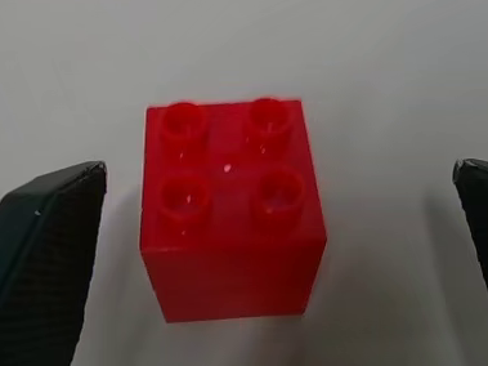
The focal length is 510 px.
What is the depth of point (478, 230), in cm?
9.1
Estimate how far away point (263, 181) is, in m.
0.084
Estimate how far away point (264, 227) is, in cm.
8.0
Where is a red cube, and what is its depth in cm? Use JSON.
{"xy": [232, 205], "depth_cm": 8.4}
